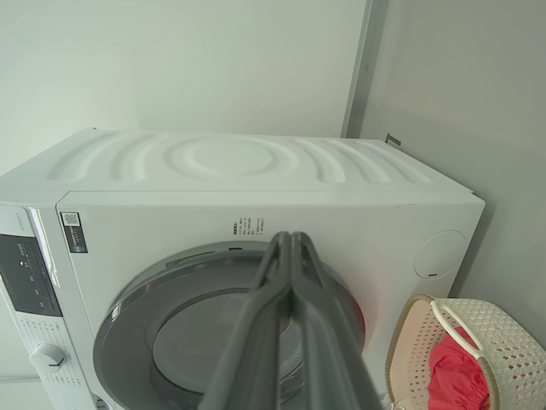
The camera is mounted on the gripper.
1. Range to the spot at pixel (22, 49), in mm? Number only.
833
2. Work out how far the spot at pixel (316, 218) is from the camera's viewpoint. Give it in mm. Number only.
470
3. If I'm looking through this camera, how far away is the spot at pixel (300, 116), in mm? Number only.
998
